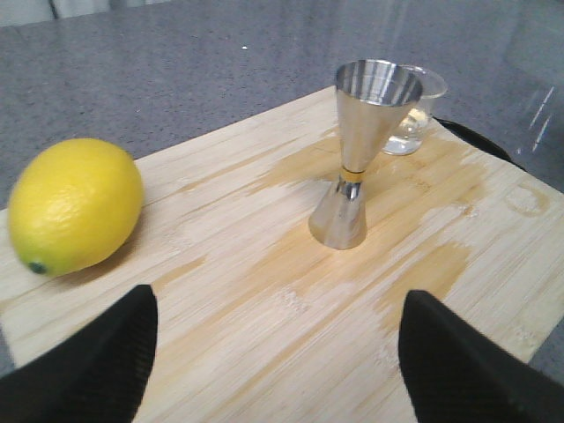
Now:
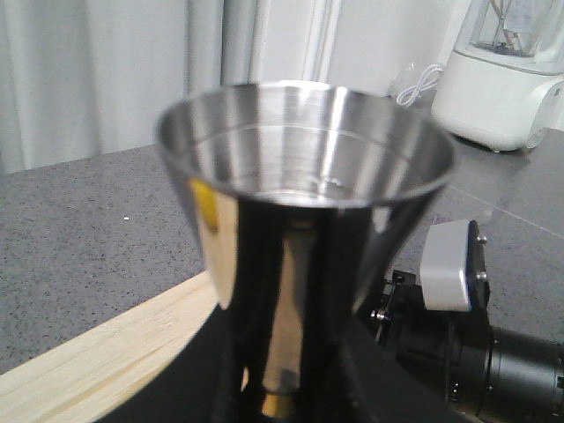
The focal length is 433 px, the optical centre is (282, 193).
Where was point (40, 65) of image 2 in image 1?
out of view
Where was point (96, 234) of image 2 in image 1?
[221, 59]
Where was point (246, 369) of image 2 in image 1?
on the gripper
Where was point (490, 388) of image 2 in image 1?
out of view
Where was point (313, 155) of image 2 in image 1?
moved
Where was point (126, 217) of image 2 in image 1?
[244, 46]
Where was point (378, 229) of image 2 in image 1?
moved
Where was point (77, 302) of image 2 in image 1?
[218, 107]
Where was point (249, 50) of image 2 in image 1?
out of view
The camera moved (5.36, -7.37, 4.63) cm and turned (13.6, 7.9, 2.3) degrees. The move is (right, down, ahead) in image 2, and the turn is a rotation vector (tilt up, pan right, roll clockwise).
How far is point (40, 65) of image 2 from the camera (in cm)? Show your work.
In image 1: out of view, so can't triangulate
Depth by eye ≈ 51.7 cm
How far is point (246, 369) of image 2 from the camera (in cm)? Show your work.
In image 1: it moves with the camera, so can't triangulate
Depth by eye ≈ 7.7 cm
